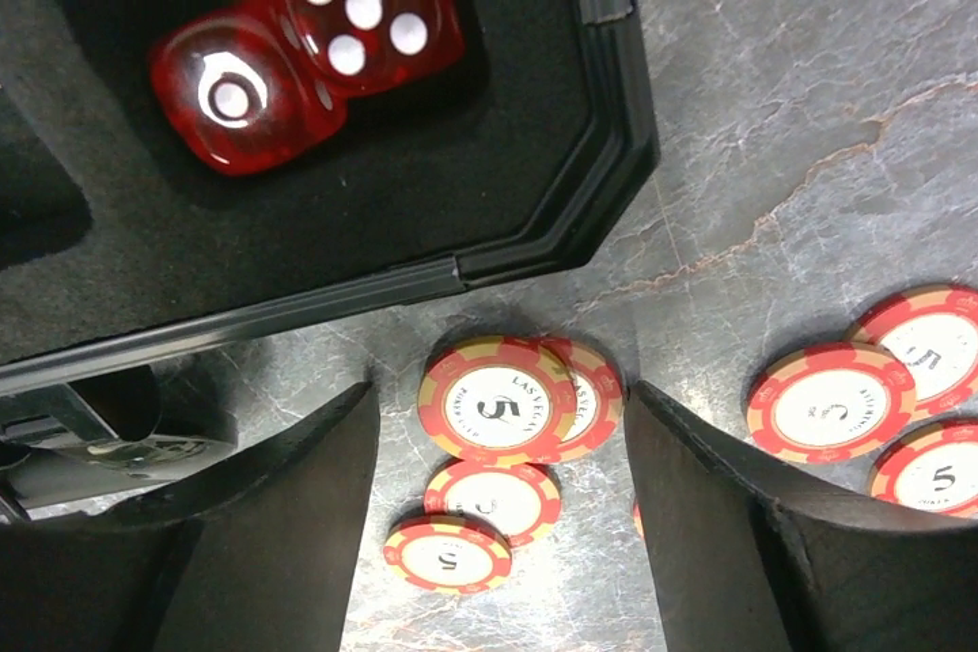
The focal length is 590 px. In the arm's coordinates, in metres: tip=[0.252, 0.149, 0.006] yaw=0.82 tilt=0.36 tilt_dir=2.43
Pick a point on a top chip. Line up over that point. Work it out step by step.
Top chip: pixel (496, 393)
Going straight down, the gripper lands at: (501, 393)
Error right in the picture ≈ -0.001 m
Error up in the picture ≈ 0.002 m
Picture right, in the arm's axes = (cos(yaw), sin(yaw)) = (cos(0.82), sin(0.82)) = (0.682, 0.731)
Picture up, in the arm's axes = (-sin(yaw), cos(yaw)) = (-0.731, 0.682)
Move = error right · picture right + error up · picture up = -0.001 · (0.682, 0.731) + 0.002 · (-0.731, 0.682) = (-0.002, 0.001) m
Goal = tip + move = (0.252, 0.149) + (-0.002, 0.001) = (0.250, 0.150) m
Distance to move = √((-0.002)² + 0.001²) = 0.002 m
Lined up already (within 0.02 m)? 0.002 < 0.02, so yes
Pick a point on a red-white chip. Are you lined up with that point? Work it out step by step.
Red-white chip: pixel (496, 495)
Going straight down, the gripper lands at: (501, 393)
Error right in the picture ≈ -0.001 m
Error up in the picture ≈ -0.037 m
Picture right, in the arm's axes = (cos(yaw), sin(yaw)) = (cos(0.82), sin(0.82)) = (0.682, 0.731)
Picture up, in the arm's axes = (-sin(yaw), cos(yaw)) = (-0.731, 0.682)
Move = error right · picture right + error up · picture up = -0.001 · (0.682, 0.731) + (-0.037) · (-0.731, 0.682) = (0.026, -0.026) m
Goal = tip + move = (0.252, 0.149) + (0.026, -0.026) = (0.278, 0.123) m
Distance to move = √(0.026² + (-0.026)²) = 0.037 m
Lined up (within 0.02 m)? 0.037 ≥ 0.02, so no
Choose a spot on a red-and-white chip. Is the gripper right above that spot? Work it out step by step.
Red-and-white chip: pixel (833, 394)
Going straight down, the gripper lands at: (501, 393)
Error right in the picture ≈ 0.083 m
Error up in the picture ≈ 0.002 m
Picture right, in the arm's axes = (cos(yaw), sin(yaw)) = (cos(0.82), sin(0.82)) = (0.682, 0.731)
Picture up, in the arm's axes = (-sin(yaw), cos(yaw)) = (-0.731, 0.682)
Move = error right · picture right + error up · picture up = 0.083 · (0.682, 0.731) + 0.002 · (-0.731, 0.682) = (0.055, 0.062) m
Goal = tip + move = (0.252, 0.149) + (0.055, 0.062) = (0.307, 0.211) m
Distance to move = √(0.055² + 0.062²) = 0.083 m
Lined up (within 0.02 m)? 0.083 ≥ 0.02, so no
